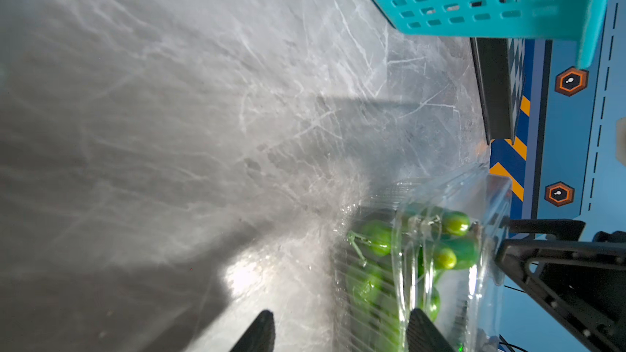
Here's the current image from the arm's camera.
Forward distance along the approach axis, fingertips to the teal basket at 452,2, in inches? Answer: 3.7 inches
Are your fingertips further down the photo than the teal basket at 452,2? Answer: yes
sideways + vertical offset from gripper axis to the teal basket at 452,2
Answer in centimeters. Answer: right 5.7 centimeters, then up 11.0 centimeters
